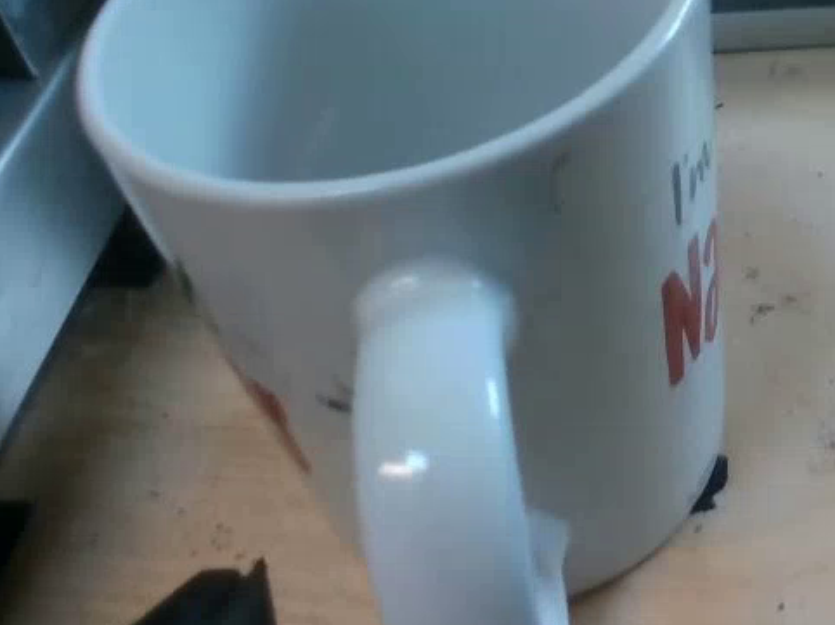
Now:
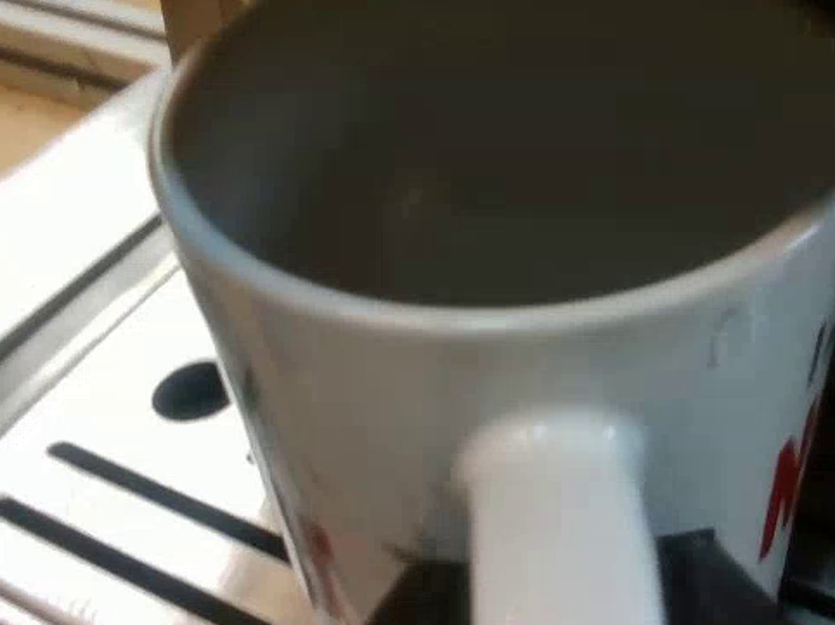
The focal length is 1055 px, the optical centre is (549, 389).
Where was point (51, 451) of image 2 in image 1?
out of view
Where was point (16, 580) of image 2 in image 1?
out of view
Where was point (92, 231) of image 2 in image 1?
out of view
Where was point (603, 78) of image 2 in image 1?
out of view
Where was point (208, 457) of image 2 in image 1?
out of view
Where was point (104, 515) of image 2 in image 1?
out of view
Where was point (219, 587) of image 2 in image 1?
out of view
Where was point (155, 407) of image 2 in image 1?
out of view
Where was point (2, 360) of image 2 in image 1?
out of view
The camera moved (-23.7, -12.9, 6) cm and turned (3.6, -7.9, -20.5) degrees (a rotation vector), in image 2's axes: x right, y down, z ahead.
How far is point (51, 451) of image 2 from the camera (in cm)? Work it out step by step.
In image 1: out of view, so can't triangulate
Estimated depth ≈ 21.9 cm
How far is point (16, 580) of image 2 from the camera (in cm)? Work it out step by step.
In image 1: out of view, so can't triangulate
Estimated depth ≈ 19.8 cm
